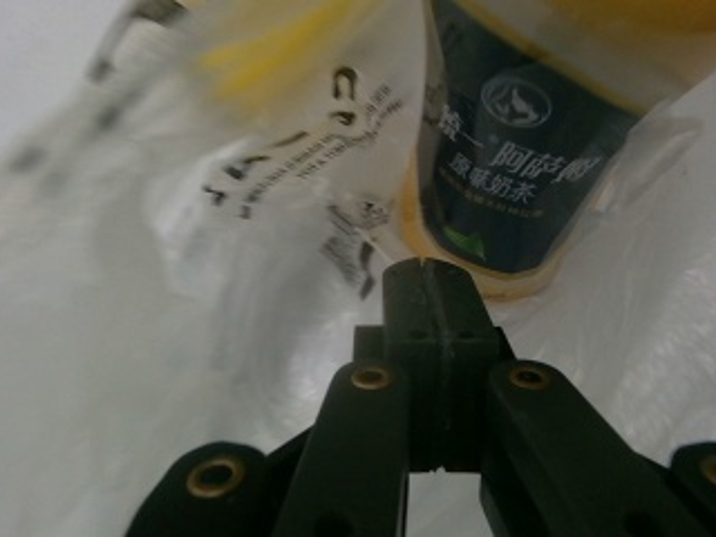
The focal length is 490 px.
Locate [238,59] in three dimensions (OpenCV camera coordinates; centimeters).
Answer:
(-5.0, -8.8, 20.5)

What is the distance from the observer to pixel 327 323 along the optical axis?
168 mm

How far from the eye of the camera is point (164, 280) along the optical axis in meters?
0.18

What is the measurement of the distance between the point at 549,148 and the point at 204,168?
13.2 cm

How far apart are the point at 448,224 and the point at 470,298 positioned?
40 millimetres

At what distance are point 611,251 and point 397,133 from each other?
0.10m

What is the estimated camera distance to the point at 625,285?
0.18 m

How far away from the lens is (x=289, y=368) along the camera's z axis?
16.6cm

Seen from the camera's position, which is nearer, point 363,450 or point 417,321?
point 363,450

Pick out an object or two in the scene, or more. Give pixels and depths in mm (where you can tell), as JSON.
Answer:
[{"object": "bottle", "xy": [511, 168], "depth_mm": 111}, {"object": "clear plastic bag", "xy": [182, 336]}]

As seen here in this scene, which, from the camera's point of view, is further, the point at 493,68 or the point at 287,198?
the point at 287,198

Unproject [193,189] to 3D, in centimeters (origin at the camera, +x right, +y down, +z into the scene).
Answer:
(-6.2, -3.0, 18.7)

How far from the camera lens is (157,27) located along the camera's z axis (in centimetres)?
21.0

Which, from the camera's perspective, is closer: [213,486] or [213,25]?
[213,486]

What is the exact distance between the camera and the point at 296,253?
0.18 metres

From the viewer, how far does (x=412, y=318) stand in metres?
0.09

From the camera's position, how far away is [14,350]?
0.561 ft

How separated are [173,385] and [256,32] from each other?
0.15 m
